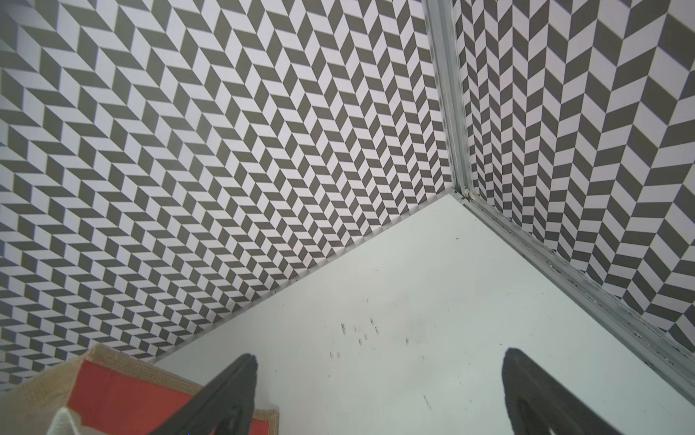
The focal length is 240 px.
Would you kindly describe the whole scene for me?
A mostly bare white surface with a few small dark marks is enclosed by panels with a black-and-white zigzag pattern, joined by a metal frame. At the lower left there is part of a tan-edged object with a red inside. Two dark, blurry gripper fingers show at the bottom edge.

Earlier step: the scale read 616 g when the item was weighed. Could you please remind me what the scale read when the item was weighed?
It read 616 g.

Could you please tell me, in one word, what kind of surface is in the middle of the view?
Table

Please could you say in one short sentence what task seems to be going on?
The gripper is held open over a mostly empty surface, but the exact task isn't clear.

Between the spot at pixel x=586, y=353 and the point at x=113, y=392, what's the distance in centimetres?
46.9 cm

